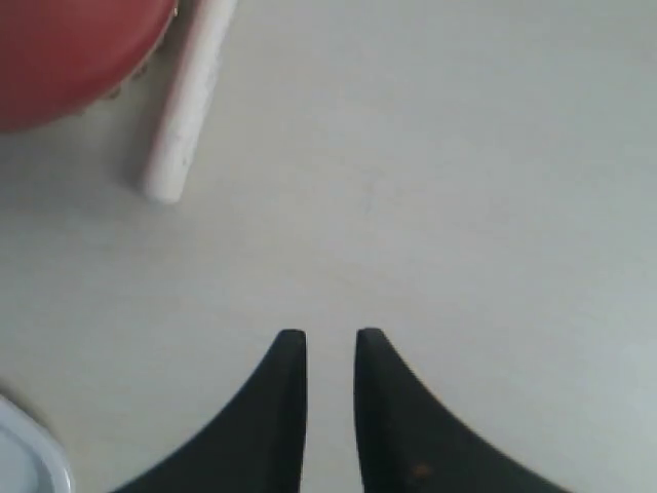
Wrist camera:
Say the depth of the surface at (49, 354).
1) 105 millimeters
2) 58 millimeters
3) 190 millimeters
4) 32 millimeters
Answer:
3) 190 millimeters
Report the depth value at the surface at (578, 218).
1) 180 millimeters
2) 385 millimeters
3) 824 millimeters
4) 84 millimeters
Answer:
1) 180 millimeters
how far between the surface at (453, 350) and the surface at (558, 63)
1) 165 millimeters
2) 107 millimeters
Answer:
2) 107 millimeters
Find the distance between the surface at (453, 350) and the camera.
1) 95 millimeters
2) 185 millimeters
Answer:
2) 185 millimeters
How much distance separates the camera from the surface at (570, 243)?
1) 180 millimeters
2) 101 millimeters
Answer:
1) 180 millimeters
